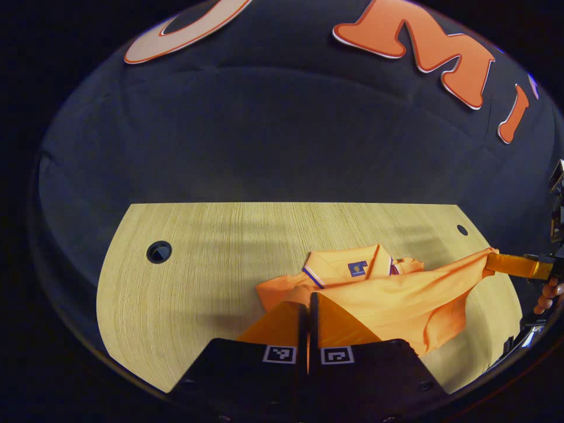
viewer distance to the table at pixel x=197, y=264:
29.8 cm
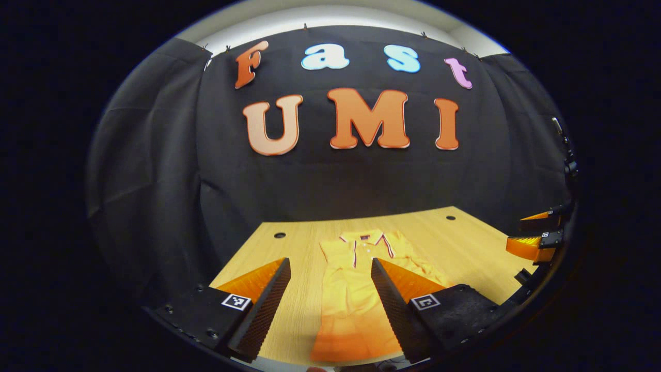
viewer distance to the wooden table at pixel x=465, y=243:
44.1 cm
